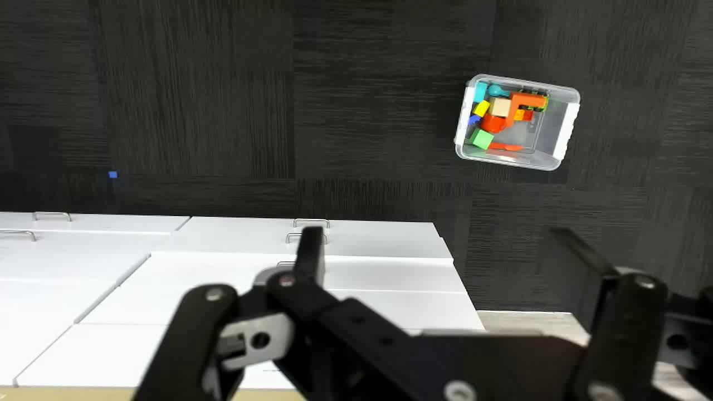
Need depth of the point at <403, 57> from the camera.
I'd estimate 1.3 m.
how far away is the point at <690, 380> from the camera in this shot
0.1 m, roughly.
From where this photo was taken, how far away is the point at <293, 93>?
Roughly 1.3 m from the viewpoint.
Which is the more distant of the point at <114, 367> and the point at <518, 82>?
The point at <518, 82> is deeper.
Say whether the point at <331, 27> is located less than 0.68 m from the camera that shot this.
Nope.
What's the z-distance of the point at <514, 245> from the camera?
Estimated at 1.5 m.
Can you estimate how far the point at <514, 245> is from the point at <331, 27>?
I get 1.0 m.
